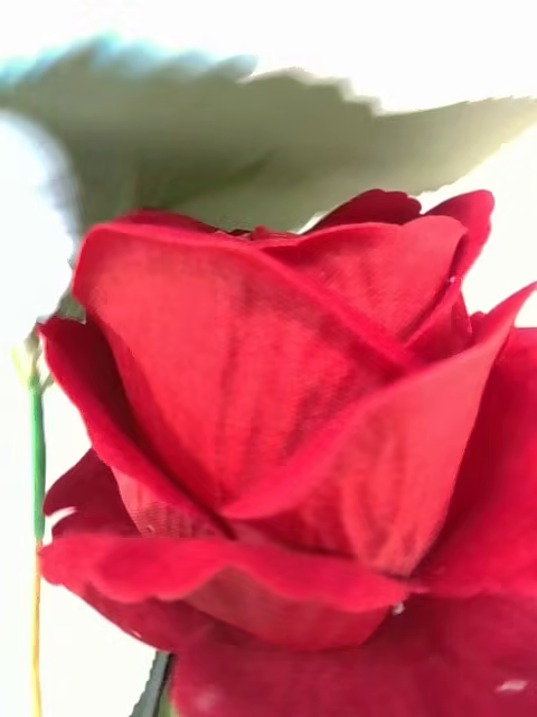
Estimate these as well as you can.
How far back from the lens is point (46, 660)?
A. 26.4 inches
B. 6.0 inches
C. 12.6 inches
D. 2.9 inches
-> B
If you stretched a string from point (46, 660) straight to point (24, 583), how long would it be?
A. 1.1 inches
B. 0.5 inches
-> A
Point (40, 651) — depth?
A. 6.0 inches
B. 3.7 inches
C. 2.2 inches
-> A
